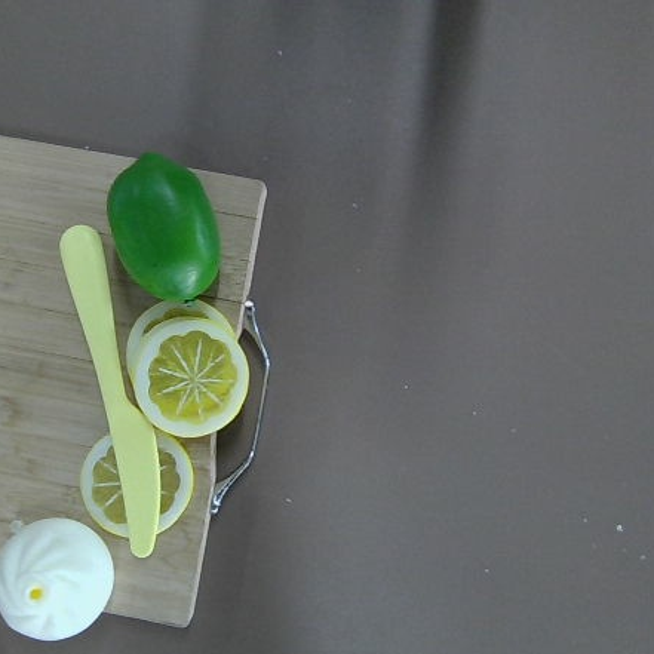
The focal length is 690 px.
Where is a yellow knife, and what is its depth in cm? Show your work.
Location: (82, 248)
Edge pixels: (79, 226), (155, 542)
Span in the image = sqrt((155 - 79)**2 + (542 - 226)**2) = 325 px
True span ~ 16.8 cm
Depth = focal length * true span / span in the image = 690 * 16.8 / 325 = 35.7 cm
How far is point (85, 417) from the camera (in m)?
0.361
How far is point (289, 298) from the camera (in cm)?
37.4
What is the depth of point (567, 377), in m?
0.370
